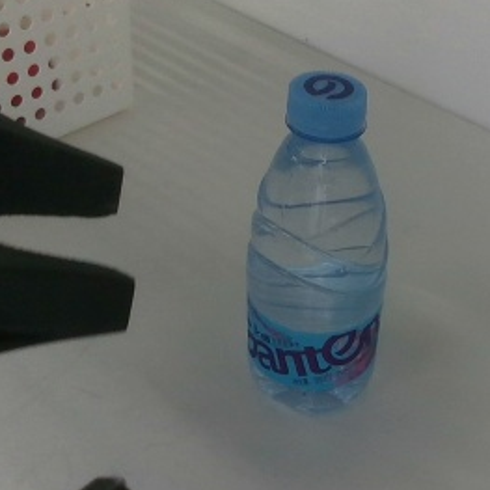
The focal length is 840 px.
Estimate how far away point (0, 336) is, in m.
0.25
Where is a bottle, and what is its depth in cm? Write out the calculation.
Position in the image: (319, 222)
Endpoints: (253, 238), (386, 247)
Apparent size = sqrt((386 - 253)^2 + (247 - 238)^2) = 133 px
Real size ≈ 5.7 cm
Distance = focal length * real size / apparent size = 840 * 5.7 / 133 = 36.0 cm
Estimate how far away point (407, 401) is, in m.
0.43
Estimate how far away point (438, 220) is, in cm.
54.7
